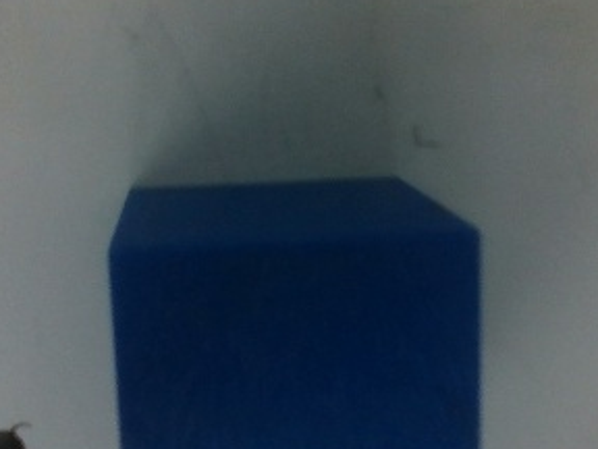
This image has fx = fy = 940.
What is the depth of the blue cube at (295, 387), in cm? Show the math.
Real size ≈ 4.8 cm
Edge pixels: (116, 397), (477, 377)
Size in the image = √((477 − 116)² + (397 − 377)²) = 362 px
Depth = focal length × real size ÷ size in the image = 940 × 4.8 ÷ 362 = 12.5 cm
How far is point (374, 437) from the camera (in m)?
0.121
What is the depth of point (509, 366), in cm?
17.6
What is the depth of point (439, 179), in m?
0.167
